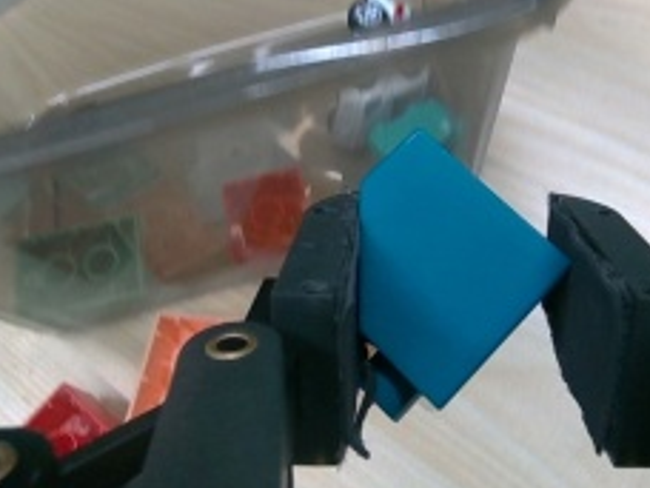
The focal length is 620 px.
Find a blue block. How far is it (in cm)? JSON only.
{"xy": [460, 266], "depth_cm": 9.1}
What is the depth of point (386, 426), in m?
0.222
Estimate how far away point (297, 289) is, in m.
0.073
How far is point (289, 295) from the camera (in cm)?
7.2
